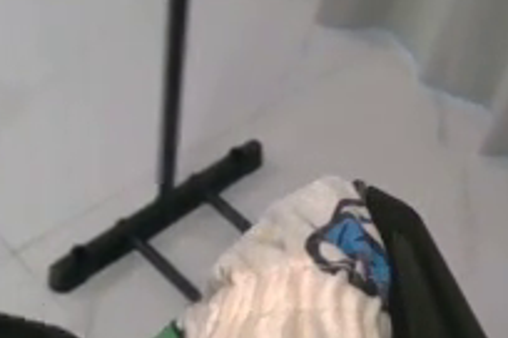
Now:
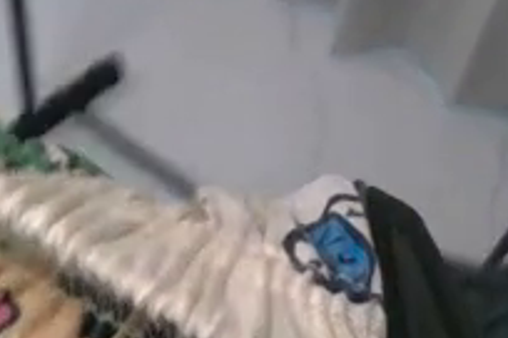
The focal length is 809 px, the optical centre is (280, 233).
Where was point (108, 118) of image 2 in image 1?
[237, 202]
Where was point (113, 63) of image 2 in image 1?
[252, 152]
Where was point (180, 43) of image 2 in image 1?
[322, 130]
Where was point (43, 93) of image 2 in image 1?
[177, 173]
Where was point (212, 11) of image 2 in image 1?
[358, 97]
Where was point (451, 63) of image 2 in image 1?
out of view
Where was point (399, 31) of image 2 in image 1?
out of view
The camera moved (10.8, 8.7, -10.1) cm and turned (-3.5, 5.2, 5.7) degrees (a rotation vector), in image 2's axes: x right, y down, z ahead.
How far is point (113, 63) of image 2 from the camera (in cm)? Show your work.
Same point in image 1: (252, 152)
Lens distortion: small
Without the rotation = (252, 152) rotated by (3.5, -5.2, -5.7) degrees = (167, 108)
Disparity in x = 167 − 113 = 54 px
Pixels from centre = 167 − 280 = -113 px
Depth = (focal length × move right − pixels from centre × move ahead) / disparity = (809 × 10.8 − (-113) × (-10.1)) / 54 = (8737.2 − 1141.3) / 54 = 7595.9 / 54 = 140.7 cm
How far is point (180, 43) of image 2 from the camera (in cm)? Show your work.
Same point in image 1: (322, 130)
Lens distortion: small
Without the rotation = (322, 130) rotated by (3.5, -5.2, -5.7) degrees = (236, 79)
Disparity in x = 236 − 180 = 56 px
Pixels from centre = 236 − 280 = -44 px
Depth = (focal length × move right − pixels from centre × move ahead) / disparity = (809 × 10.8 − (-44) × (-10.1)) / 56 = (8737.2 − 444.4) / 56 = 8292.8 / 56 = 148.1 cm
